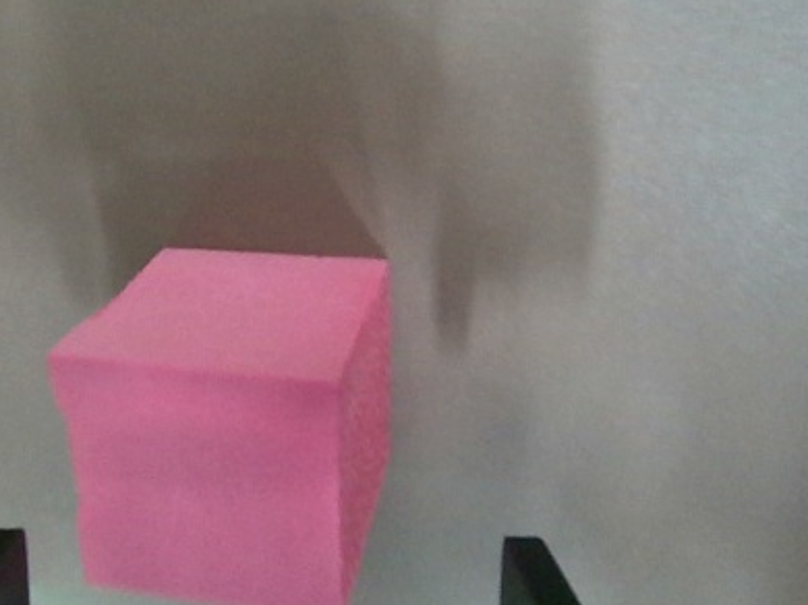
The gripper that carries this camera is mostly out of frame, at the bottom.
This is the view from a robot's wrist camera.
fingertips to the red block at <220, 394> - 5 centimeters
